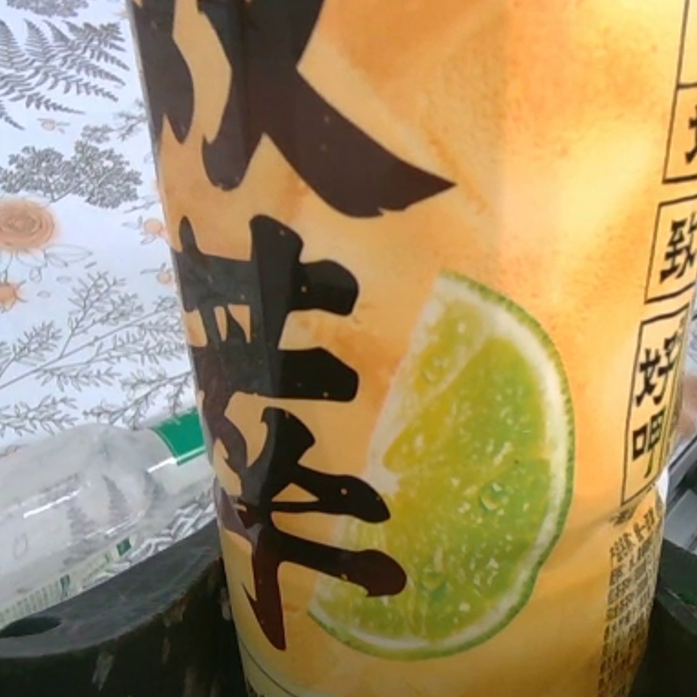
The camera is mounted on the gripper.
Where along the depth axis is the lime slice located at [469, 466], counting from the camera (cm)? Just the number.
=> 6.1
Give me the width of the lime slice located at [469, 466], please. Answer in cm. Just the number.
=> 1.9
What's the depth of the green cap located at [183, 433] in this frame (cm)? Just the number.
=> 34.4
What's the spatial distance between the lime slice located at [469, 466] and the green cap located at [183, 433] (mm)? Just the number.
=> 308
